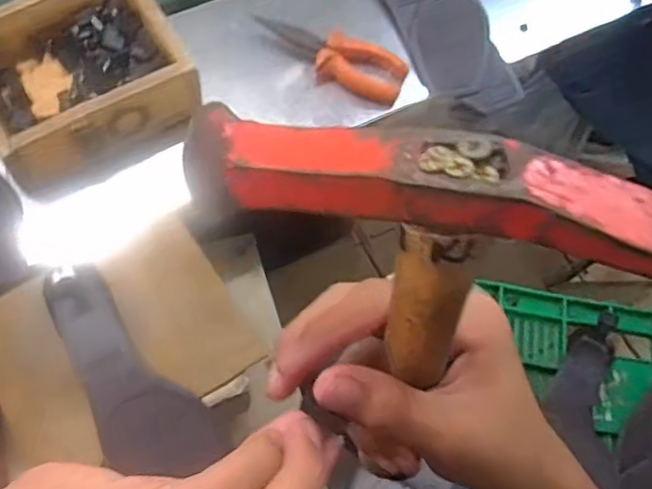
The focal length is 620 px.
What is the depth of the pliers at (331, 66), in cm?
58.4
